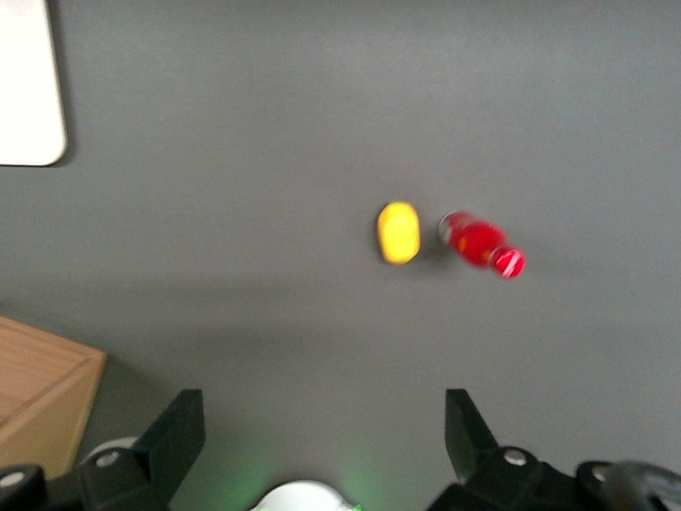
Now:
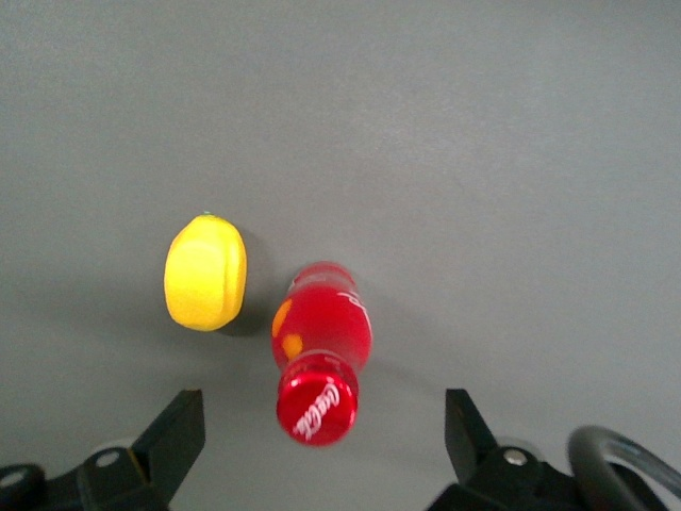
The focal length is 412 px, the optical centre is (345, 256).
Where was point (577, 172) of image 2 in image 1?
[592, 124]
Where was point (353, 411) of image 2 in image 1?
[525, 259]
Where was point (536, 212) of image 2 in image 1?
[571, 153]
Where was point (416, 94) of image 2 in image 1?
[489, 105]
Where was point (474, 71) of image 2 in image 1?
[520, 83]
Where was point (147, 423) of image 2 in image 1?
[377, 319]
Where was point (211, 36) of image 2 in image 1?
[370, 105]
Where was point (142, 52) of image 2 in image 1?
[336, 124]
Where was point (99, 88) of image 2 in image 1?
[318, 149]
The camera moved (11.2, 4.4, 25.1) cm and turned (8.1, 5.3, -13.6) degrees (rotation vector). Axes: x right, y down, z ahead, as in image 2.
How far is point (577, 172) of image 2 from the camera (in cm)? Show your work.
Same point in image 1: (592, 124)
Lens distortion: small
With the camera's turn undone = (592, 124) rotated by (-8.1, -5.3, 13.6) degrees = (553, 242)
Disparity in y = 242 - 172 = 70 px
Pixels from centre = 242 - 256 = -14 px
Depth = (focal length * move down - pixels from centre * move ahead) / disparity = (412 * 4.4 - (-14) * 25.1) / 70 = (1812.8 - (-351.4)) / 70 = 2164.2 / 70 = 30.9 cm
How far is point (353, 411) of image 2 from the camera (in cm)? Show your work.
Same point in image 1: (525, 259)
Lens distortion: small
With the camera's turn undone = (525, 259) rotated by (-8.1, -5.3, 13.6) degrees = (472, 353)
Disparity in x = 472 - 353 = 119 px
Pixels from centre = 472 - 345 = 127 px
Depth = (focal length * move right - pixels from centre * move ahead) / disparity = (412 * 11.2 - 127 * 25.1) / 119 = (4614.4 - 3187.7) / 119 = 1426.7 / 119 = 12.0 cm
